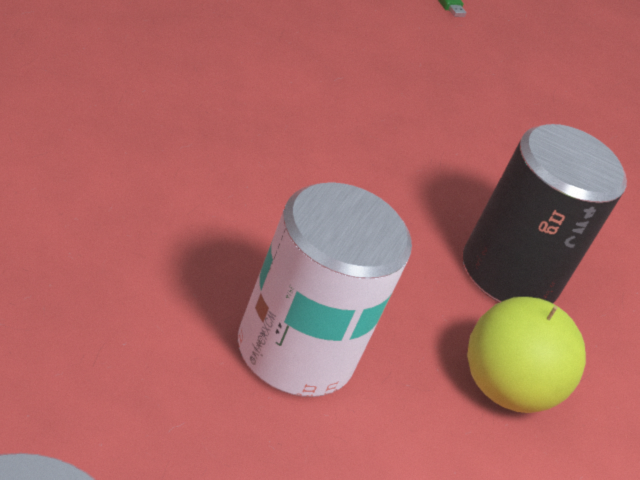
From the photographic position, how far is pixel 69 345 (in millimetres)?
683

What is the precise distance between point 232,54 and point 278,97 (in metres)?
0.057

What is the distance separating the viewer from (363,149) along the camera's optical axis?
901mm

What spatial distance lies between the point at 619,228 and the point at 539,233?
17.8 cm

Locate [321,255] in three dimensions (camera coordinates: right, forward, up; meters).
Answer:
(0.001, 0.635, -0.008)

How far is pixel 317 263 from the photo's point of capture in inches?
25.01

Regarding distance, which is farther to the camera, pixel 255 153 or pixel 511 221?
pixel 255 153

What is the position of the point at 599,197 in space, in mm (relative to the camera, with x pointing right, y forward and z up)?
(175, 753, 27)

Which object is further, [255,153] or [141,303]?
[255,153]

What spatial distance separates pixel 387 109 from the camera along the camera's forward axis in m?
0.948

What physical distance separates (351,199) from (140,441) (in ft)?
0.579

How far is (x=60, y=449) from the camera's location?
631 mm

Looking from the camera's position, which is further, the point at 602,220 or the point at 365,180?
the point at 365,180

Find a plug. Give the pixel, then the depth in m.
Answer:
(453, 7), 1.085 m

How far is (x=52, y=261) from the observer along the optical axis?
725 mm

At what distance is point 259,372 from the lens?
70.0 centimetres

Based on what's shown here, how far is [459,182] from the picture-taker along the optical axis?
907mm

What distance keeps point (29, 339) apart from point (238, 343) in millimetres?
122
